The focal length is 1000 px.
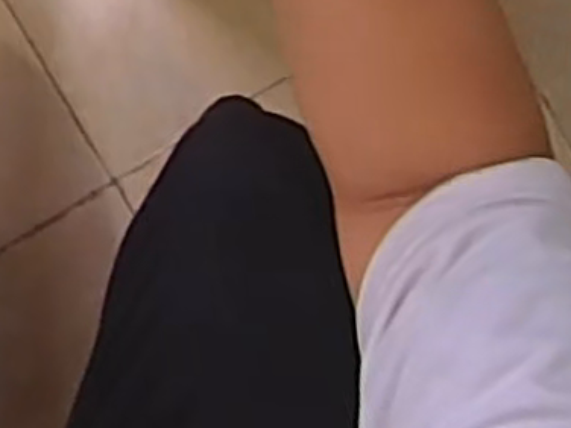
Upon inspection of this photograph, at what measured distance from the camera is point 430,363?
372mm

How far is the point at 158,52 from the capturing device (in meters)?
0.91

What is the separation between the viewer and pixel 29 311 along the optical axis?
0.89 metres

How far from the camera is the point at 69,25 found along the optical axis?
903 millimetres

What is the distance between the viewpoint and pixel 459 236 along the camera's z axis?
0.40m

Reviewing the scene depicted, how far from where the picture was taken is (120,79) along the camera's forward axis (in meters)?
0.91

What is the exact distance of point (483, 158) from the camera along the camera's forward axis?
0.42m

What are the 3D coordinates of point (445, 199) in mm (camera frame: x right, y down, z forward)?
(58, -5, 408)

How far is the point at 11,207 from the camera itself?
89.4cm

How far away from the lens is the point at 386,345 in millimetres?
396
